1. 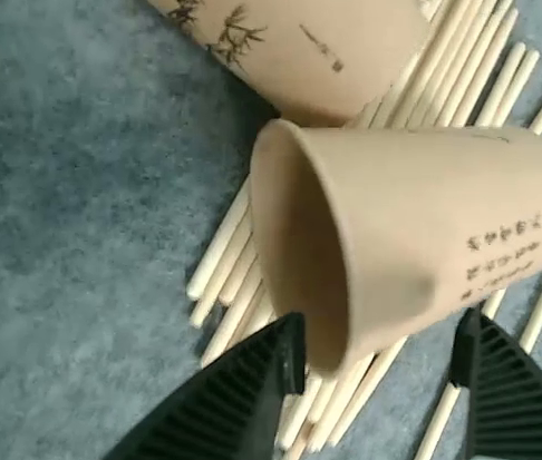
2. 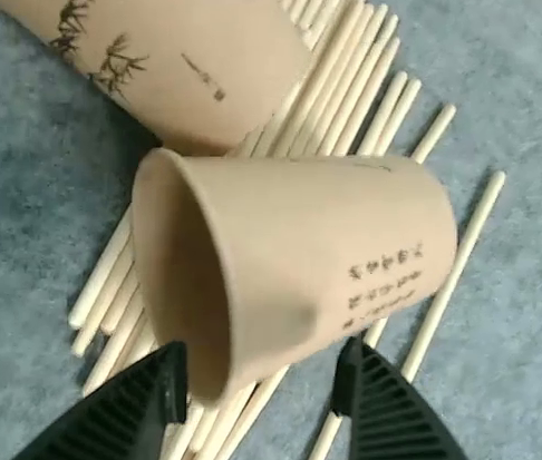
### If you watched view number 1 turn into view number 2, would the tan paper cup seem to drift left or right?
left

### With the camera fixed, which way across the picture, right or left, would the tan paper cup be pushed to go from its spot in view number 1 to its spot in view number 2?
left

